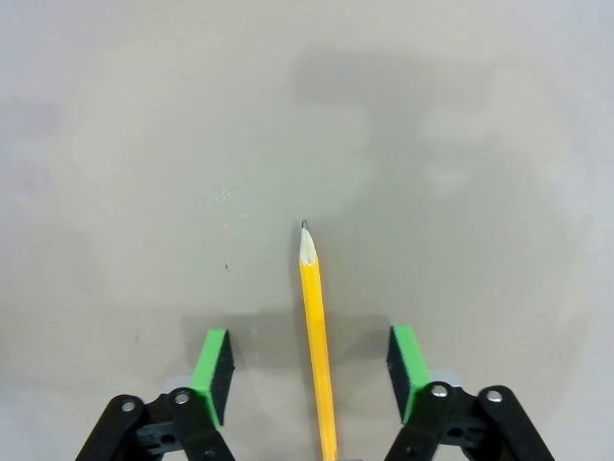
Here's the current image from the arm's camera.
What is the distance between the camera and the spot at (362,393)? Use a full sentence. The spot at (362,393) sits 6.6in from the camera.
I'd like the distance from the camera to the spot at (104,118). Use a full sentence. The photo places the spot at (104,118) at a depth of 5.5in.
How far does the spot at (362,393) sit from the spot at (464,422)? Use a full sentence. Measured point to point, the spot at (464,422) and the spot at (362,393) are 3.3in apart.
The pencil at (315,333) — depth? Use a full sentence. Seen from the camera, the pencil at (315,333) lies at a depth of 6.1in.
